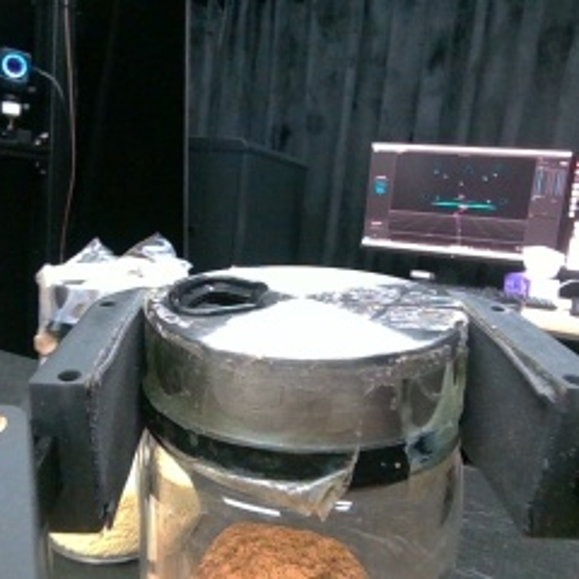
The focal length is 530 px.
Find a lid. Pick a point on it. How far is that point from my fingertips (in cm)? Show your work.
Where the fingertips would meet: at (291, 320), depth ~ 11.2 cm
Lid: at (305, 355), depth ~ 6.8 cm
Ahead = object depth - fingertip depth = 6.8 - 11.2 = -4.4 cm
Right of the fingertips ~ -0.2 cm
Down from the fingertips ~ 0.2 cm
Total distance = sqrt(ahead**2 + right**2 + down**2) = sqrt((-4.4)**2 + (-0.2)**2 + 0.2**2) = 4.4 cm
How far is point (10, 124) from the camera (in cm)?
136.7
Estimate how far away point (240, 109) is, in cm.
226.0
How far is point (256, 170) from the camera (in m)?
1.650
